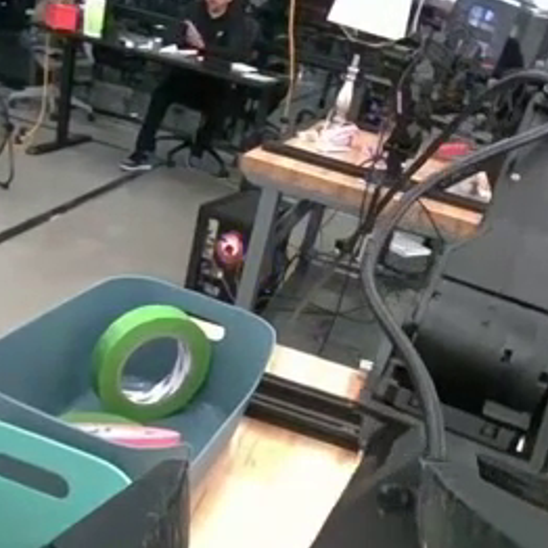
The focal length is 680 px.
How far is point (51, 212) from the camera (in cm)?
345.6
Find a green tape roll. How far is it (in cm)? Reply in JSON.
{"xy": [151, 323], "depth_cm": 63.1}
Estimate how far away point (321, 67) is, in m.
3.546
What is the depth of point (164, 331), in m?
0.644
